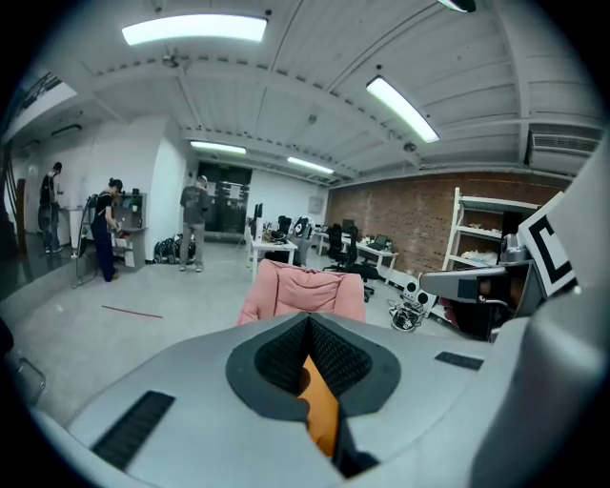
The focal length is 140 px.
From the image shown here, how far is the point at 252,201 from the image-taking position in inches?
177.05

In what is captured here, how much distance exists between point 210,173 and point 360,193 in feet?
15.680

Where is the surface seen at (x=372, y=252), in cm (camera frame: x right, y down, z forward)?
(135.9, 20.1, 282.8)

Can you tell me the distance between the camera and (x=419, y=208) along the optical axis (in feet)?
8.196

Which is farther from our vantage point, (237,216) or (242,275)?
(237,216)

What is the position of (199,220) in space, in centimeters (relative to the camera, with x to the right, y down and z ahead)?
(-174.1, -35.6, 201.8)

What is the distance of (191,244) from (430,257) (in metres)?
4.608

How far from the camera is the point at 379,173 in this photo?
3.399 metres

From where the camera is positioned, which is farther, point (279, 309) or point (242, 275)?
point (242, 275)

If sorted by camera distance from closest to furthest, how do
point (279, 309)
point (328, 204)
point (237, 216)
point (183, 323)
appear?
1. point (279, 309)
2. point (183, 323)
3. point (237, 216)
4. point (328, 204)

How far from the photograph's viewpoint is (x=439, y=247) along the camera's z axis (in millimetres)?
2121

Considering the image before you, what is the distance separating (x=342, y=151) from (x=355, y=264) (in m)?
2.582

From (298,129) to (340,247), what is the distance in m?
2.640

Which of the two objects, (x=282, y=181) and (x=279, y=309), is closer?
(x=279, y=309)

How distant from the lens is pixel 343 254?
3.143 m

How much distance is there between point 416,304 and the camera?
1.840m

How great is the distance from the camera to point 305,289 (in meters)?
0.801

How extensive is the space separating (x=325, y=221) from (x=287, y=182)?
6.835ft

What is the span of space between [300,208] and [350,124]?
3.431 m

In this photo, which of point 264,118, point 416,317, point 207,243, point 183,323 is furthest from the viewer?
point 207,243

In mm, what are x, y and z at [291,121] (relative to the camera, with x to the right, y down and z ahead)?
(-275, -2154, 2107)

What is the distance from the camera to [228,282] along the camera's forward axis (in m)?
2.094

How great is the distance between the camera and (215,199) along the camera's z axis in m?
4.146
